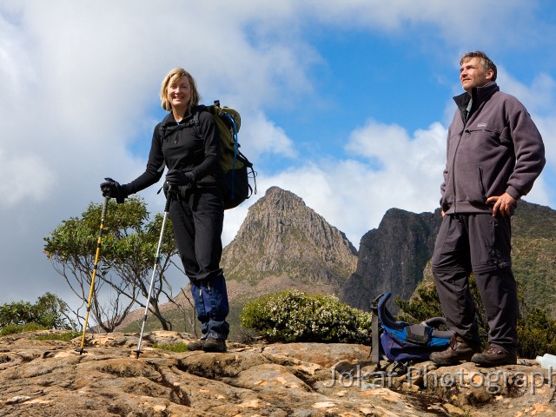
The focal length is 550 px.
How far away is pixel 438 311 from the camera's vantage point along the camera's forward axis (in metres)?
19.2

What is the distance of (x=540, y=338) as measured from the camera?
1520 cm

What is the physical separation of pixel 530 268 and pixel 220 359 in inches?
2727

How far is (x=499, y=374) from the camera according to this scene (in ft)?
17.1

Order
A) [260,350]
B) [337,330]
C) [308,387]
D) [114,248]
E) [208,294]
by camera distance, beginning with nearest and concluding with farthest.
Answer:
[308,387], [208,294], [260,350], [337,330], [114,248]

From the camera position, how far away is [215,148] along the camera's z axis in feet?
20.3

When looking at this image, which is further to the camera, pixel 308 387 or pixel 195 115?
pixel 195 115

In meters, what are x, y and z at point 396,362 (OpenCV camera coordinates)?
(1.31, 1.70, 6.05)

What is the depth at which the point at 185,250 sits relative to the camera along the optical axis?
20.8 ft

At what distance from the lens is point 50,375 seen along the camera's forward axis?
14.9 feet

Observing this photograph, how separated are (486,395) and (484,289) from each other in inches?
39.4

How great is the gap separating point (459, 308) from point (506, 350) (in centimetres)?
63

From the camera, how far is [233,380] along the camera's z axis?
524 cm

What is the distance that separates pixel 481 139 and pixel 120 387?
410 cm

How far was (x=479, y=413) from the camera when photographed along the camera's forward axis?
192 inches

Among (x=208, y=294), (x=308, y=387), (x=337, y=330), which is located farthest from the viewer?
(x=337, y=330)

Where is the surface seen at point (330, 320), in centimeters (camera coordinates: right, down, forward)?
(120, 255, 1252)

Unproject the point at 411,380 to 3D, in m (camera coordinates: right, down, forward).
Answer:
(1.41, 1.81, 5.78)

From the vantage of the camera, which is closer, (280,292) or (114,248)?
(280,292)

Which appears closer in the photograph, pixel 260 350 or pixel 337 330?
pixel 260 350

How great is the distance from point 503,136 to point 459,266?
4.65 feet

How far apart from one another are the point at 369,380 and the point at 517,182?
254cm

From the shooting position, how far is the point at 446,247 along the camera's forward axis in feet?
19.1
